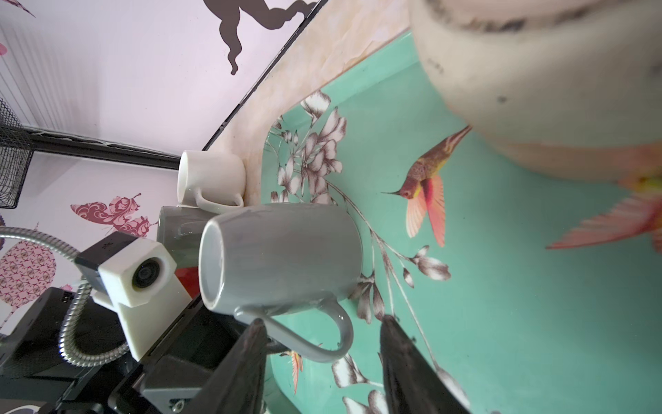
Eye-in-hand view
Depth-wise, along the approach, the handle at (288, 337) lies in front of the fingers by 3.0 centimeters.
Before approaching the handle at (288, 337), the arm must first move 2.2 centimeters left and 4.7 centimeters down.
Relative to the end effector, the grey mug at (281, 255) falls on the left.
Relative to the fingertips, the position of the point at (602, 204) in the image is higher.
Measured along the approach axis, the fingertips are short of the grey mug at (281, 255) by 5.9 centimeters.
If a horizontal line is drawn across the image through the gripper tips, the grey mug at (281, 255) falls above it.
